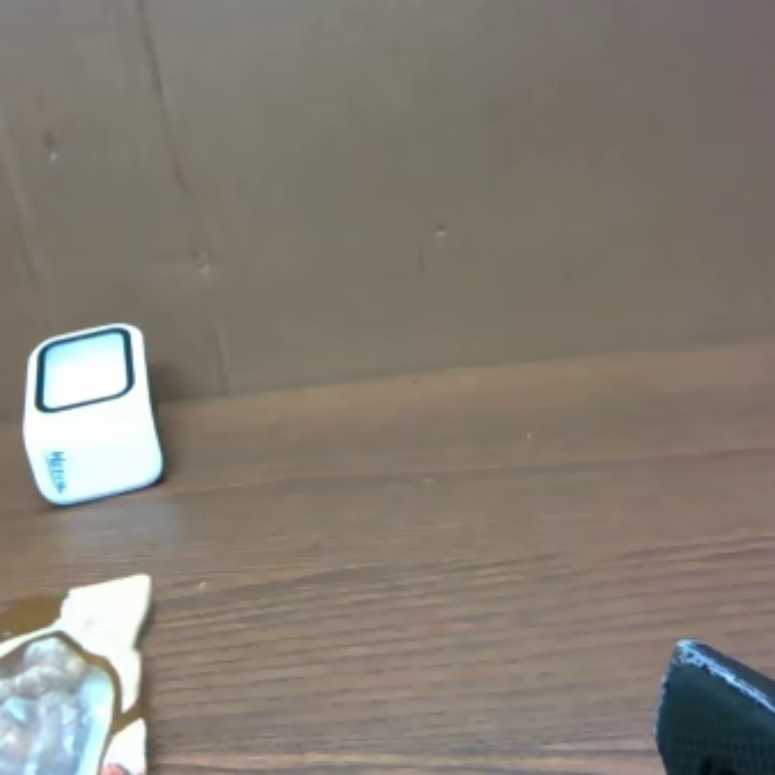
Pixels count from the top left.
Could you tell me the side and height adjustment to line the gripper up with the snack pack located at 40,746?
0.107 m left, 0.183 m down
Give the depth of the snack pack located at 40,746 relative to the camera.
0.307 m
